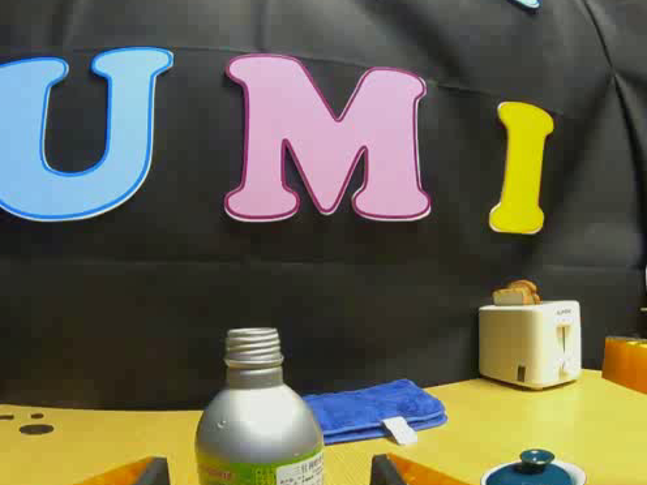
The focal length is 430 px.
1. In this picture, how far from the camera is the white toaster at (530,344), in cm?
About 69 cm
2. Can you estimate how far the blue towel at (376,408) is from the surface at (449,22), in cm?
About 86 cm
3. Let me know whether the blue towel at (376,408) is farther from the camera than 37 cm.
Yep
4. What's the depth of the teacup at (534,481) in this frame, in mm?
About 220 mm
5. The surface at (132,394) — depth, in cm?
About 56 cm
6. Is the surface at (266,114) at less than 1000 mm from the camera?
Yep
